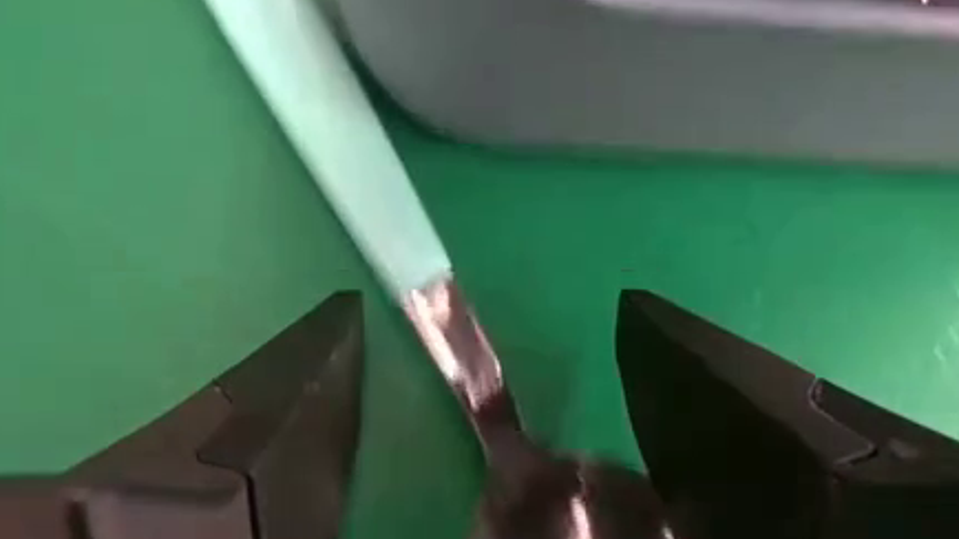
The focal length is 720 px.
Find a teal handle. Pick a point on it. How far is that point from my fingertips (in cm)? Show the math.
Where the fingertips would meet: at (509, 328), depth ≈ 10.9 cm
Teal handle: at (292, 58), depth ≈ 12.0 cm
Forward = object depth - fingertip depth = 12.0 - 10.9 = 1.1 cm
Right of the fingertips ≈ -3.5 cm
Down from the fingertips ≈ -4.3 cm
Total distance = √(forward² + right² + down²) = √(1.1² + (-3.5)² + (-4.3)²) = 5.7 cm
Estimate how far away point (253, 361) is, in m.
0.079
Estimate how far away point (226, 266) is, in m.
0.116
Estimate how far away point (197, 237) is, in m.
0.118
